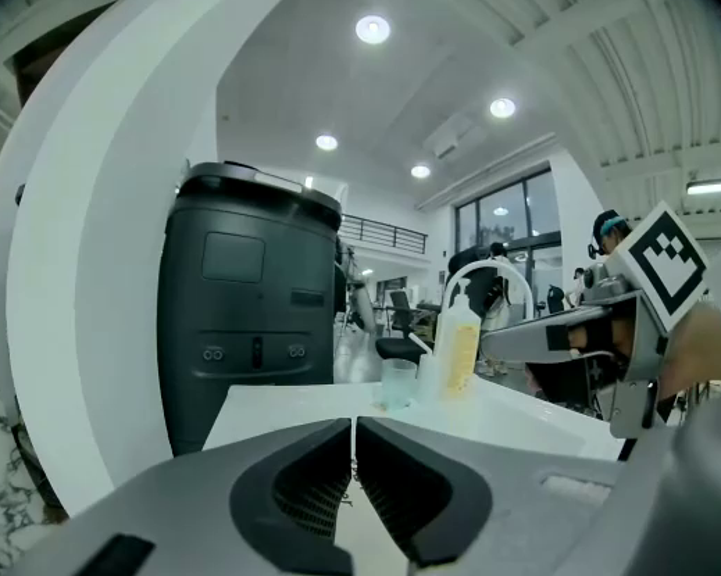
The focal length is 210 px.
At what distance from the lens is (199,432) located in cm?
39.6

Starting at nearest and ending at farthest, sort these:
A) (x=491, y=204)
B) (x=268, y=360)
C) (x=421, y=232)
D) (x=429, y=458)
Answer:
(x=429, y=458) → (x=268, y=360) → (x=491, y=204) → (x=421, y=232)

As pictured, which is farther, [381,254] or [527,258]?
[381,254]

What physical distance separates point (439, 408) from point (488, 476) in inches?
18.45

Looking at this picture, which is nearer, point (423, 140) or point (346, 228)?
point (423, 140)

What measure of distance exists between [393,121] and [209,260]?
5273 millimetres

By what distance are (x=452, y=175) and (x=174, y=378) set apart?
694.4cm

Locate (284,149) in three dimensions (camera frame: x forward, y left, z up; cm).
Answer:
(462.8, 185.9, 348.7)

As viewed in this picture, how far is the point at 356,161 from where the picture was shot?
538.5 cm

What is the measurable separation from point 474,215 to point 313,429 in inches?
274.71

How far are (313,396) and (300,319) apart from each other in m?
0.25

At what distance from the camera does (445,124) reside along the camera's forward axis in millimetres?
3898

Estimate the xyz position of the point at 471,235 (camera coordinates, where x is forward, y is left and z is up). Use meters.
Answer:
(5.835, -3.294, 1.625)

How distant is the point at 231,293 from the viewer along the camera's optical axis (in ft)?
1.60

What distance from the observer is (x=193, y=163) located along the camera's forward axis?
1.57m

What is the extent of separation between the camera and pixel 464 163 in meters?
4.88

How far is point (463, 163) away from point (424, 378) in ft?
20.50

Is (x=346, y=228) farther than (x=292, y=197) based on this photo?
Yes

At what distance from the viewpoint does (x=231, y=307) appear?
0.49m

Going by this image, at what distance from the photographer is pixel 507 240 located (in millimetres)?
4749

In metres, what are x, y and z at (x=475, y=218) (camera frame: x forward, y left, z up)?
(5.682, -3.370, 2.100)

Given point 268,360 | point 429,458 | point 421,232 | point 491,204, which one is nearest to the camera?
point 429,458

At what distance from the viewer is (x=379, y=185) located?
248.02 inches
